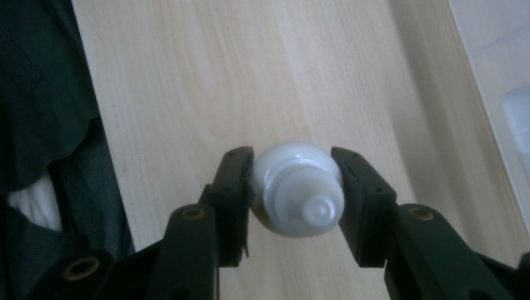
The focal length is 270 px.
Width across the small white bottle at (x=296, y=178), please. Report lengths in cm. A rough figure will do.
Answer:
3 cm
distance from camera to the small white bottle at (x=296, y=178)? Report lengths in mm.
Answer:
78 mm
